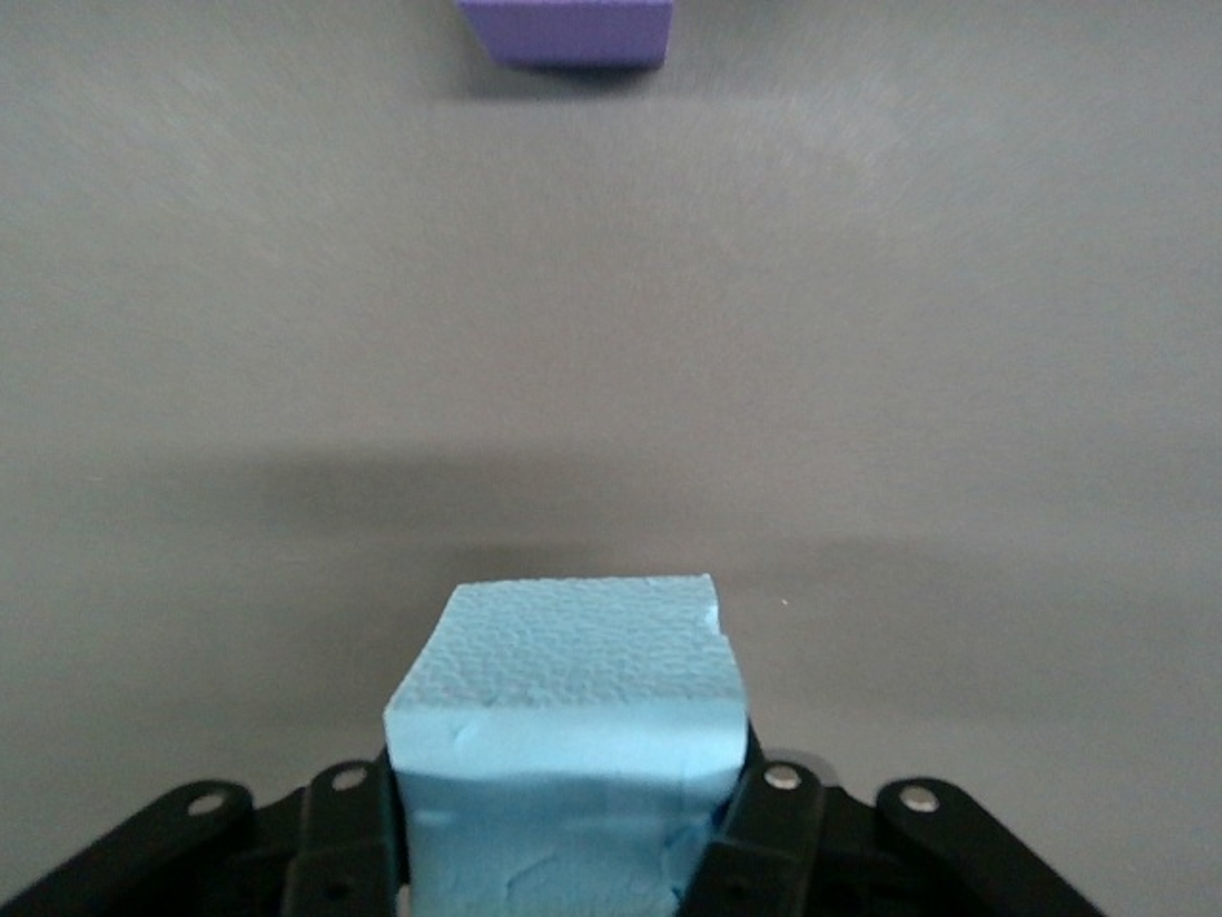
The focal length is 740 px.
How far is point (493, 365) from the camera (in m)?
0.280
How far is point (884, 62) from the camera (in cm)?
25.6
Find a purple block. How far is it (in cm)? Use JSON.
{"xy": [568, 29], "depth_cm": 22.9}
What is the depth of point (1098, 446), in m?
0.285
